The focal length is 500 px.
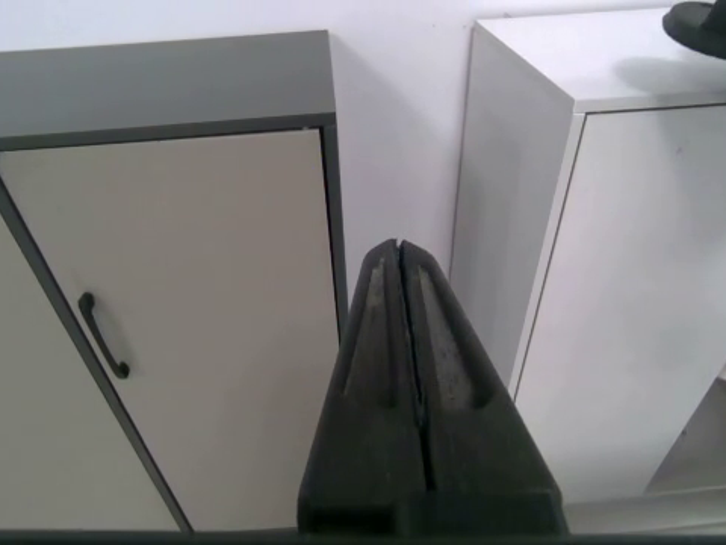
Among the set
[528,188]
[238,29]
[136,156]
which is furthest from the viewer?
[238,29]

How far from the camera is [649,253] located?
0.505m

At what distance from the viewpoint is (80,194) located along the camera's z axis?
42.1 cm

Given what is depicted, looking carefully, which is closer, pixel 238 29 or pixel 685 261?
pixel 685 261

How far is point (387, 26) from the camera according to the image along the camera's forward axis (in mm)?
647

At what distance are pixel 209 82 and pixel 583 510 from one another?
3.211 feet

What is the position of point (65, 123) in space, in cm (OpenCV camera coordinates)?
(-24.3, -12.2, 41.0)

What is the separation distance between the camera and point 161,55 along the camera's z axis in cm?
56.4

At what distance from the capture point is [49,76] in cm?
52.2

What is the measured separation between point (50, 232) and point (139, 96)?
0.144m

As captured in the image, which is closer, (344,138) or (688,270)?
(688,270)

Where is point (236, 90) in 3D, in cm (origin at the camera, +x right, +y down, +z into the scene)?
(-11.2, -16.1, 44.6)

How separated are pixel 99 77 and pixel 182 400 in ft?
1.188

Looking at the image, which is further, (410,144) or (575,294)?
(410,144)

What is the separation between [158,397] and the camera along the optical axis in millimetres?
592

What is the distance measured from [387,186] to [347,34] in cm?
23.0

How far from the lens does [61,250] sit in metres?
0.456

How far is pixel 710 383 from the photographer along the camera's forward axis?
0.660 metres

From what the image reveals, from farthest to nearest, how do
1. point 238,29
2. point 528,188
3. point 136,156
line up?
point 238,29 > point 528,188 > point 136,156

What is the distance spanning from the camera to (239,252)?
464 mm

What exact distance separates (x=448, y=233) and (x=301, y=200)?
0.462 metres

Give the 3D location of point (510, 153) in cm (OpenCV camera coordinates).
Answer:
(15.9, -12.9, 55.5)

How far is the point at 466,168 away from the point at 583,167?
1.010 feet
